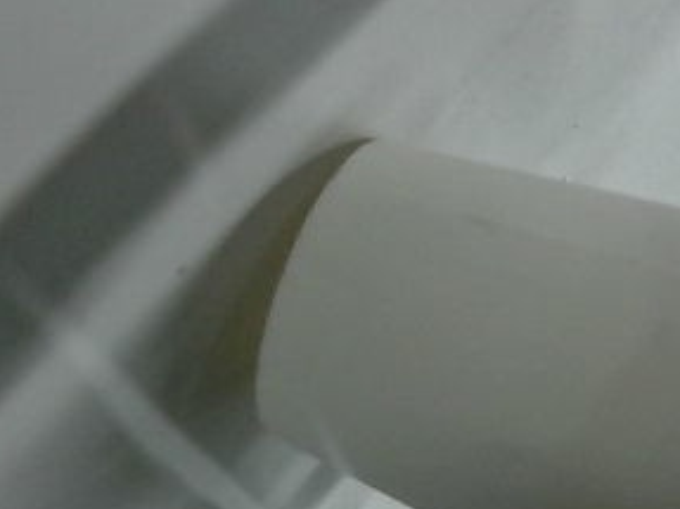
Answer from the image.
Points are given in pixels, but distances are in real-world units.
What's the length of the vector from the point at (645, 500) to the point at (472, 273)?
around 3.7 cm
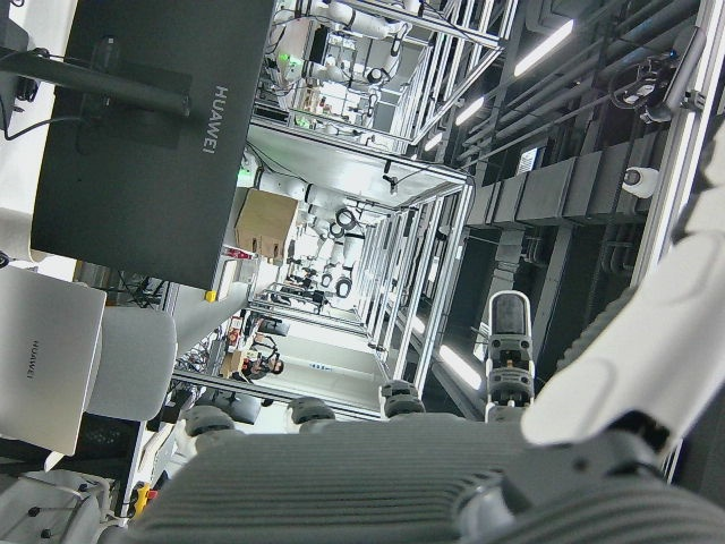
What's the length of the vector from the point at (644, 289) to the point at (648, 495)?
around 9.3 cm
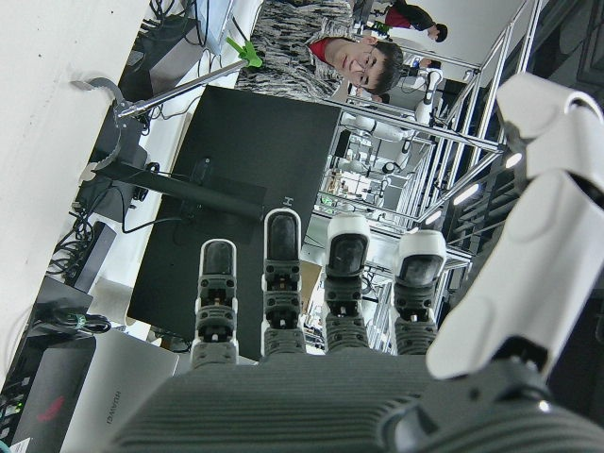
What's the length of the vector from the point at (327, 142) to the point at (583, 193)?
around 78.9 cm
